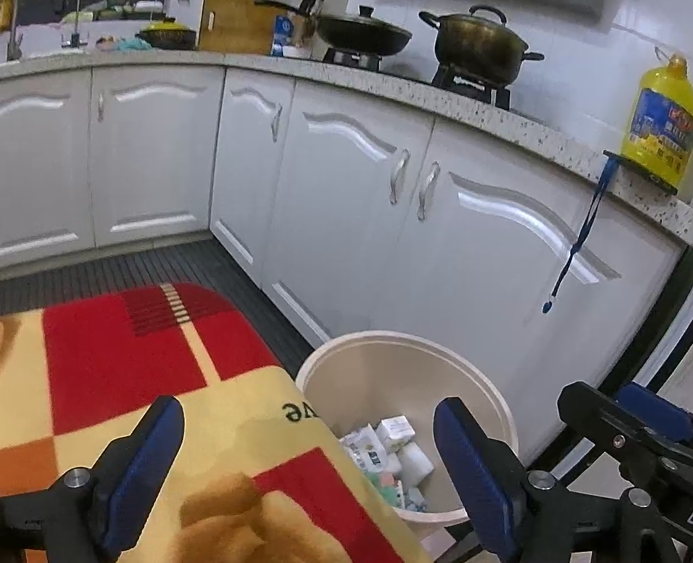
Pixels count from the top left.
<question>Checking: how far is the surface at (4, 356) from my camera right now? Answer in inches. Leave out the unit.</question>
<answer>8.6</answer>
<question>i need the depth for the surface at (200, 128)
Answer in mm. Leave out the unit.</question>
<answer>1208</answer>
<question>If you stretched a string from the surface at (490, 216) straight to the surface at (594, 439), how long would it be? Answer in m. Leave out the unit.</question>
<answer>0.487</answer>
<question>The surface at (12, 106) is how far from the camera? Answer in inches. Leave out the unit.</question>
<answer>28.2</answer>
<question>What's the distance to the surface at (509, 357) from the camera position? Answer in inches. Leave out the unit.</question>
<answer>22.7</answer>
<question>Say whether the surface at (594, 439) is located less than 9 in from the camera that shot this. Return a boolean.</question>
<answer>True</answer>
